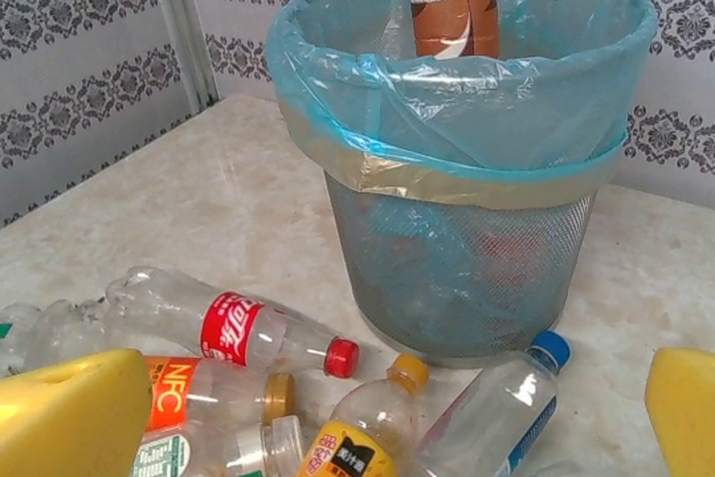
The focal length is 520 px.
Question: If this photo were rotated 180 degrees, would the blue-capped bottle at (481,437) end up right of centre?
Answer: no

Question: For someone standing across from the camera and looking straight back at it, is the red label at (228,321) to the left or right of the blue-capped bottle at (481,437)?
Answer: right

Question: To centre the orange label at (172,374) in view, should the wrist camera pan right or left?
Answer: left

Question: The orange label at (172,374) should sit in the middle of the final image. Trimming is not allowed, only adding canvas: which side, left or right?
Answer: left

Question: If a waterline drawn on the image rose steadily from its bottom edge, which of the red label at (228,321) or the blue-capped bottle at (481,437) would it reach last?
Answer: the red label

